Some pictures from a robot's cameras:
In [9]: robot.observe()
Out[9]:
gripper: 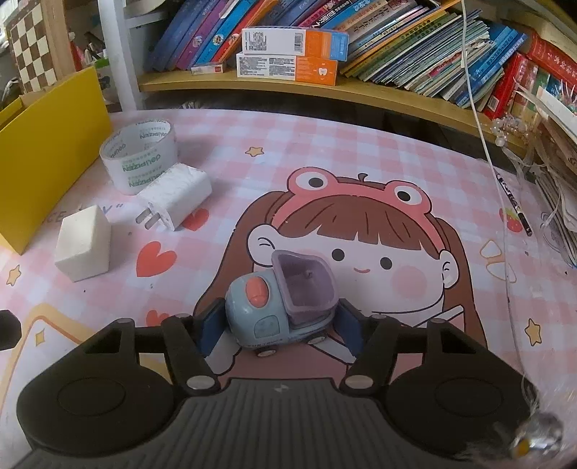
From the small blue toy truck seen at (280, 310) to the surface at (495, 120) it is 17 inches.
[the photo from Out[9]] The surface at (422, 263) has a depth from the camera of 7 inches.
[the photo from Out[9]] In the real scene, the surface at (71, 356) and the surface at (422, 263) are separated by 8 inches, point to point.
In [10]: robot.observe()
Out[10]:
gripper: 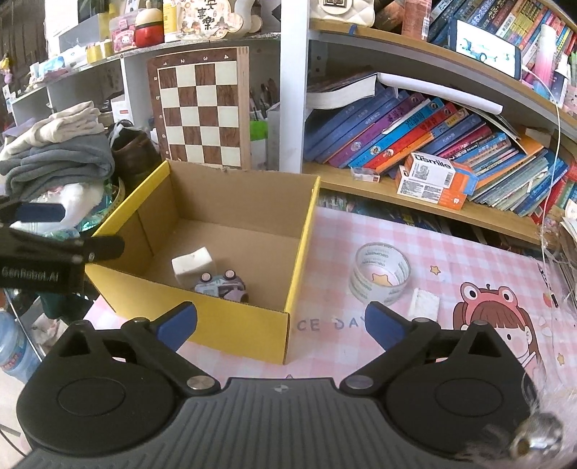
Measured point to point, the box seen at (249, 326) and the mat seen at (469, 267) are 16 inches apart.
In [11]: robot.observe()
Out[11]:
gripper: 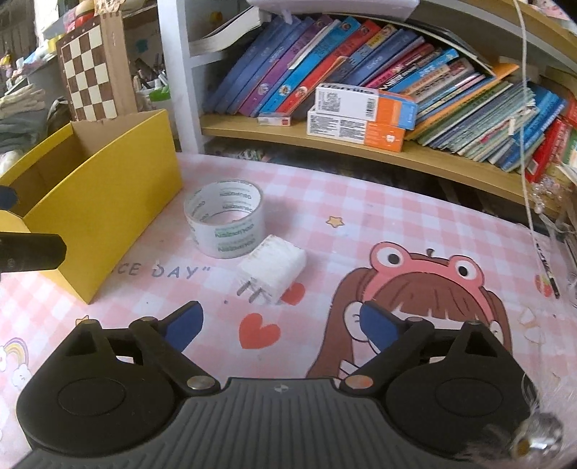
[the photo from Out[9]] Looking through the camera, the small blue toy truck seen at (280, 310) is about 4 inches away.
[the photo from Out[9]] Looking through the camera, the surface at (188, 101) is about 17 inches away.
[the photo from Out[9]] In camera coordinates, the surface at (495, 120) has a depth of 11 inches.
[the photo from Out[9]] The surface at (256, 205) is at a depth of 9 inches.
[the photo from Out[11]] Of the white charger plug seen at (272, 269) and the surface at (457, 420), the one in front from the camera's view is the surface at (457, 420).
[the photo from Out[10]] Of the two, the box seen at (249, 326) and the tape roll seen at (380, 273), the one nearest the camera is the box.
